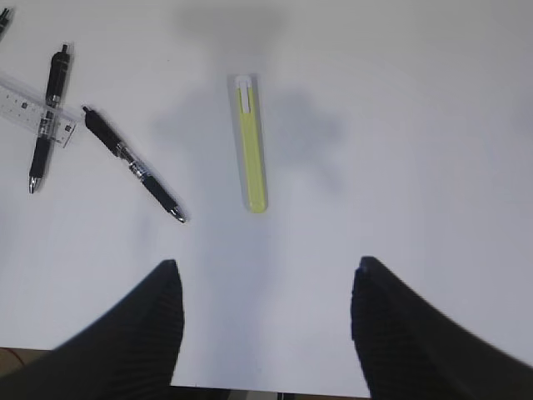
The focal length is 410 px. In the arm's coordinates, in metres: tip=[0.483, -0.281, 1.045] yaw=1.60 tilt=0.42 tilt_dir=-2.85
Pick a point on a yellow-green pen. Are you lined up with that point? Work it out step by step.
Yellow-green pen: at (248, 120)
Going straight down, the gripper lands at: (291, 204)
Error right in the image: about -0.039 m
Error up in the image: about 0.078 m
Image right, in the arm's axes = (cos(yaw), sin(yaw)) = (cos(1.60), sin(1.60)) = (-0.029, 1.000)
Image up, in the arm's axes = (-sin(yaw), cos(yaw)) = (-1.000, -0.029)
Move = error right * image right + error up * image up = -0.039 * (-0.029, 1.000) + 0.078 * (-1.000, -0.029) = (-0.077, -0.041) m
Goal = tip + move = (0.483, -0.281) + (-0.077, -0.041) = (0.406, -0.322) m
Length of the move = sqrt((-0.077)^2 + (-0.041)^2) = 0.087 m
Lined up (within 0.02 m)? 0.087 >= 0.02, so no
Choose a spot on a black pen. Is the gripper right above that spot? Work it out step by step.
Black pen: at (95, 122)
Going straight down, the gripper lands at: (291, 204)
Error right in the image: about -0.185 m
Error up in the image: about 0.077 m
Image right, in the arm's axes = (cos(yaw), sin(yaw)) = (cos(1.60), sin(1.60)) = (-0.029, 1.000)
Image up, in the arm's axes = (-sin(yaw), cos(yaw)) = (-1.000, -0.029)
Move = error right * image right + error up * image up = -0.185 * (-0.029, 1.000) + 0.077 * (-1.000, -0.029) = (-0.072, -0.187) m
Goal = tip + move = (0.483, -0.281) + (-0.072, -0.187) = (0.411, -0.468) m
Length of the move = sqrt((-0.072)^2 + (-0.187)^2) = 0.200 m
Lined up (within 0.02 m)? 0.200 >= 0.02, so no
